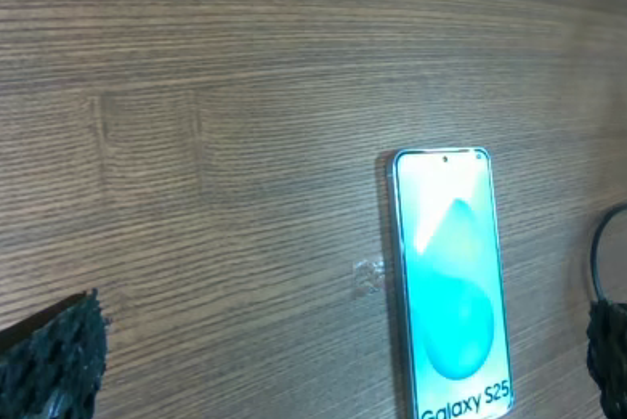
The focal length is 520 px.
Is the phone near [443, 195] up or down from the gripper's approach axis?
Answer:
down
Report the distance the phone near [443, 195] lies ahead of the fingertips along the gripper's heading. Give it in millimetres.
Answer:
165 millimetres
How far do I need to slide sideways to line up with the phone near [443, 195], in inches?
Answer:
right 1.8 inches
